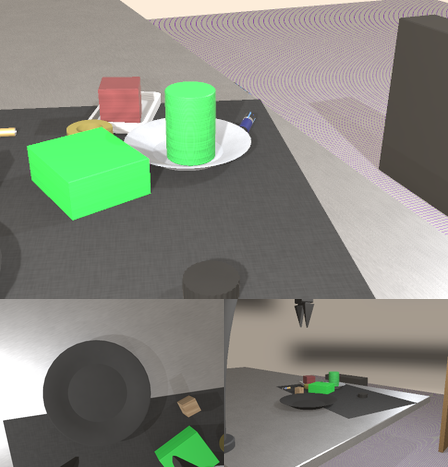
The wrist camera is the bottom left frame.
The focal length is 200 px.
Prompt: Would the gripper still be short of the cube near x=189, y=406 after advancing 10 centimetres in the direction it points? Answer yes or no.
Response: Yes.

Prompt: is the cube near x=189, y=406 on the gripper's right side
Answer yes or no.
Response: Yes.

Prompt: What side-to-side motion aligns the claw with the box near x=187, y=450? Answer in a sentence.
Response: The off-center distance of the box near x=187, y=450 from the gripper centerline is 15.3 centimetres right.

